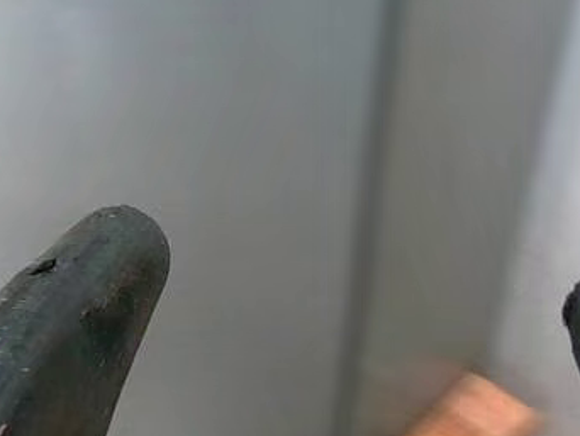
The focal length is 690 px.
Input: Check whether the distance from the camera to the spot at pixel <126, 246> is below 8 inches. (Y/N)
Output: Y
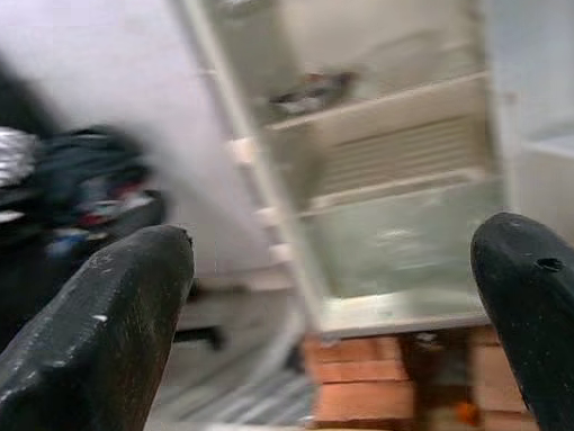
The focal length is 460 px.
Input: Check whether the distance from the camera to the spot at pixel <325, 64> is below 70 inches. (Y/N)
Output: Y
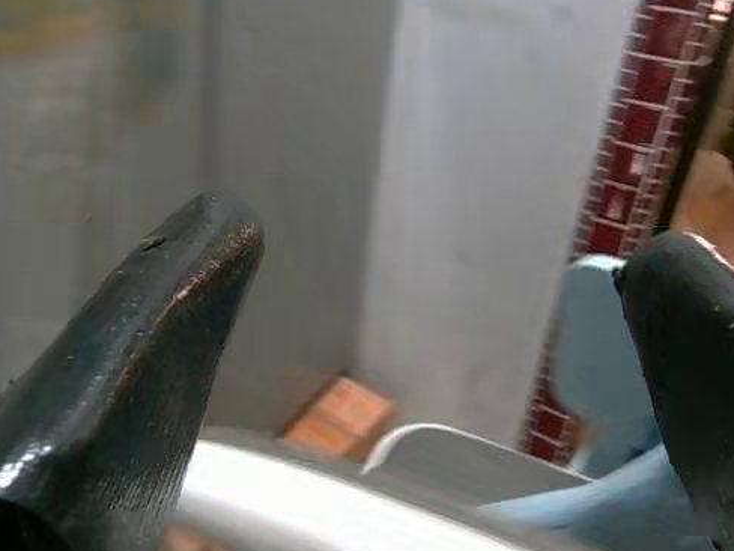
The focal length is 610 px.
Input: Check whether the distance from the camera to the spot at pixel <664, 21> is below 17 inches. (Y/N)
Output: N
